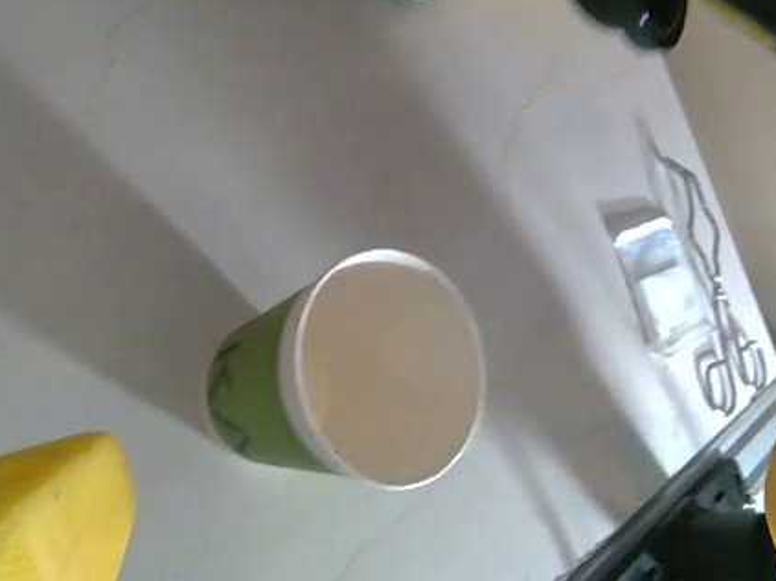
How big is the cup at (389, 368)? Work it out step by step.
Real span ≈ 11.0 cm
Opposite edges: (228, 338), (485, 387)
Span in pixels = √((485 - 228)² + (387 - 338)²) = 262 px
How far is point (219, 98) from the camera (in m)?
0.38
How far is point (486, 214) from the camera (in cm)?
48.9
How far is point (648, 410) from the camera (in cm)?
54.1
